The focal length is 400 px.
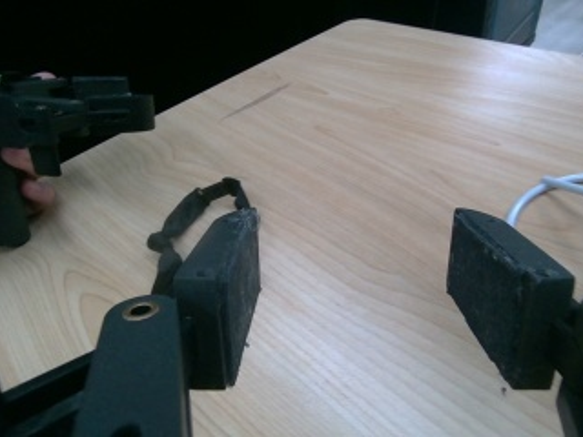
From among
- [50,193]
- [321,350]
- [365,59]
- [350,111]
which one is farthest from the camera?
[365,59]

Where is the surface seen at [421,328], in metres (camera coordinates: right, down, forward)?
(0.066, 0.056, 0.196)

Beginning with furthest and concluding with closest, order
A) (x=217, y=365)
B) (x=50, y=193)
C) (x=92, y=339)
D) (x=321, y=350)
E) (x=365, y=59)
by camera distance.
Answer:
(x=365, y=59) > (x=50, y=193) > (x=92, y=339) > (x=321, y=350) > (x=217, y=365)

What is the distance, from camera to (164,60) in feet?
3.367

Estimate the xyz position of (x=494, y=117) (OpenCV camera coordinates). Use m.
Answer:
(0.169, -0.084, 0.316)

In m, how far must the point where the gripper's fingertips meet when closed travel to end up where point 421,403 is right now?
0.104

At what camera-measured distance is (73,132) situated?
0.795 feet

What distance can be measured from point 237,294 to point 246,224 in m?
0.020

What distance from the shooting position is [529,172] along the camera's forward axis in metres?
0.263

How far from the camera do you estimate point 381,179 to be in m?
0.285

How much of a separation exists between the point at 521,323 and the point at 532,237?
0.183 m

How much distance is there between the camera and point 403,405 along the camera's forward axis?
17.2 cm

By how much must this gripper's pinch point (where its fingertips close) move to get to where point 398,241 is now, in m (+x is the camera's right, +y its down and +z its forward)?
(0.048, 0.008, 0.129)

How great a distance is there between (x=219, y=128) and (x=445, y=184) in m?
0.215

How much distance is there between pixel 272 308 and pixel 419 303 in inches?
3.17

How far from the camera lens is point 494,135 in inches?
11.77

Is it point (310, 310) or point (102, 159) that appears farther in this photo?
point (102, 159)

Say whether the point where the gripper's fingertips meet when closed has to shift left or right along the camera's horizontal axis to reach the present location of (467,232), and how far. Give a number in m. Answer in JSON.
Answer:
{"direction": "right", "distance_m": 0.023}

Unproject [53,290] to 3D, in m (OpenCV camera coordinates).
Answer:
(-0.150, 0.046, 0.262)

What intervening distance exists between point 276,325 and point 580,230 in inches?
7.31

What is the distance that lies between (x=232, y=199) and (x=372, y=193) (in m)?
0.103

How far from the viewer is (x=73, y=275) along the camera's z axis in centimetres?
26.8

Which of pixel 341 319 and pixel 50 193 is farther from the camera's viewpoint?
pixel 50 193

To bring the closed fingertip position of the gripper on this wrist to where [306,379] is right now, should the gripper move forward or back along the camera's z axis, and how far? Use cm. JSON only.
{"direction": "forward", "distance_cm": 7.8}

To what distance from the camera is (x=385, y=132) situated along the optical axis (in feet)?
1.079

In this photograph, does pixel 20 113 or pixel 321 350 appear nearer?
pixel 321 350

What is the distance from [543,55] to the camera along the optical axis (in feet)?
1.251
